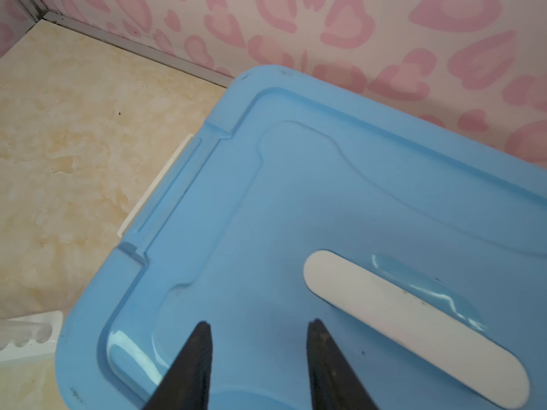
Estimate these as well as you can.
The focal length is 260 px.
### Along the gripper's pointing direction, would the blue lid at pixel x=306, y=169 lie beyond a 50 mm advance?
Yes.

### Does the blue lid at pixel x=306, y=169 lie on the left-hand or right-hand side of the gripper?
Right, I think.

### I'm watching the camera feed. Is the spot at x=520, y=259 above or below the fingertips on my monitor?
In the photo, the spot at x=520, y=259 is above the fingertips.

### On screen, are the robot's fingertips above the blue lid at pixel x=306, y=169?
No.

